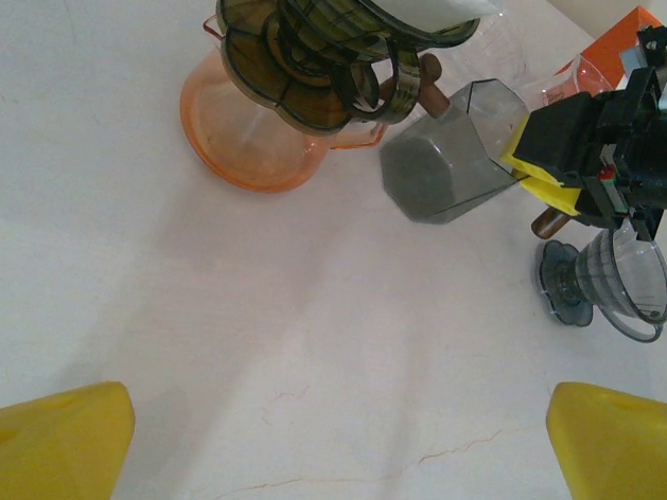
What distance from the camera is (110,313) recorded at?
8.80 inches

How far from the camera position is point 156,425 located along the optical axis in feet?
0.73

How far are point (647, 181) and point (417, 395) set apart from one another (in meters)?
0.20

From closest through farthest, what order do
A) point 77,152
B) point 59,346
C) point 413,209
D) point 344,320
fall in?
point 59,346 < point 77,152 < point 344,320 < point 413,209

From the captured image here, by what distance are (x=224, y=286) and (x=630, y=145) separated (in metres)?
0.25

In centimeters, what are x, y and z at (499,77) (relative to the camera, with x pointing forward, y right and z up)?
(49.7, 20.0, 20.7)

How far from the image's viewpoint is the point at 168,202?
25.5 centimetres

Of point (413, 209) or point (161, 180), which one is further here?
point (413, 209)

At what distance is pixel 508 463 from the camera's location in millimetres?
345

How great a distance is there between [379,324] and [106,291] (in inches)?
7.22

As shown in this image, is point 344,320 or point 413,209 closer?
point 344,320

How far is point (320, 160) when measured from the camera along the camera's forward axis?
319 mm

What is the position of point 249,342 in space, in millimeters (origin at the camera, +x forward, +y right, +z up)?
(259, -52, -57)

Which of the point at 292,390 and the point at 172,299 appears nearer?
the point at 172,299

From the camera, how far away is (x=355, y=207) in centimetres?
33.1

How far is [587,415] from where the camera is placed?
80mm

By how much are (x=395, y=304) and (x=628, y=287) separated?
0.27 metres

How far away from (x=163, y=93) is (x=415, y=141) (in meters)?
0.18

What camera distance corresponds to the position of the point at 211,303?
0.25 m

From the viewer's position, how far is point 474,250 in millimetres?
392

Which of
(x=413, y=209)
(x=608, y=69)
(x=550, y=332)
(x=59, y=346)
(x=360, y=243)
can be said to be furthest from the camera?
(x=608, y=69)

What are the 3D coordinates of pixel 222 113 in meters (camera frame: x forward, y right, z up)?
(0.286, -0.077, 0.094)

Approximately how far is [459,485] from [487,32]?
1.633 ft
